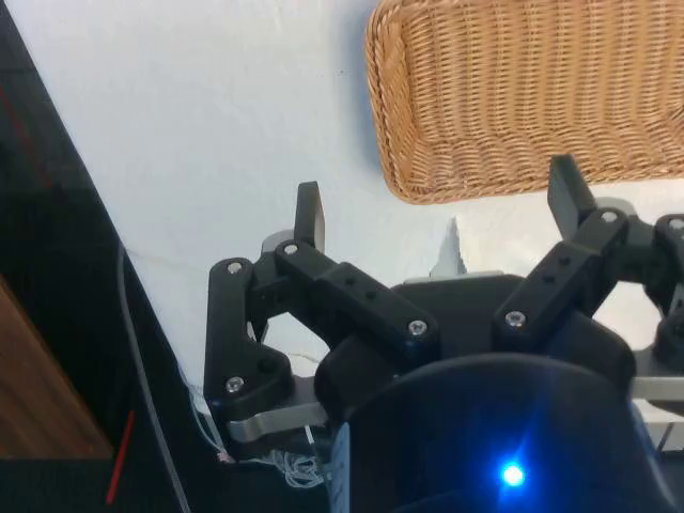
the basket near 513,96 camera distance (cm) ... 57.4
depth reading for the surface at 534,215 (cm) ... 68.7
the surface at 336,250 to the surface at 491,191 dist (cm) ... 20.7
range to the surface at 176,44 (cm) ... 56.3
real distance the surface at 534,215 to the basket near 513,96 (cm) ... 15.6
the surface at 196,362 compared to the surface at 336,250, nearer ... surface at 336,250
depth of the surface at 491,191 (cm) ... 58.8
